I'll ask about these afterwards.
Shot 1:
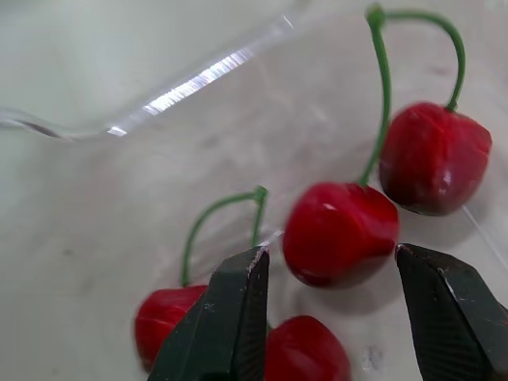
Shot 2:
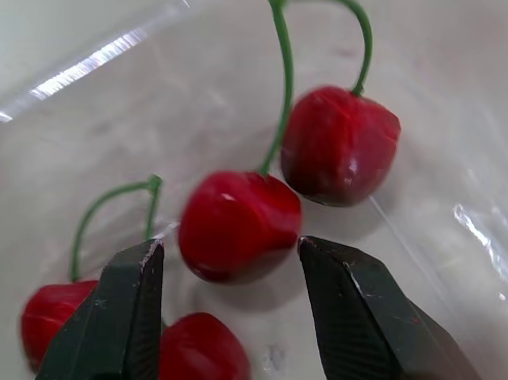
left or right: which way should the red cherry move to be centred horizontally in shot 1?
left
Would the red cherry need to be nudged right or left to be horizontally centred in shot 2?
left
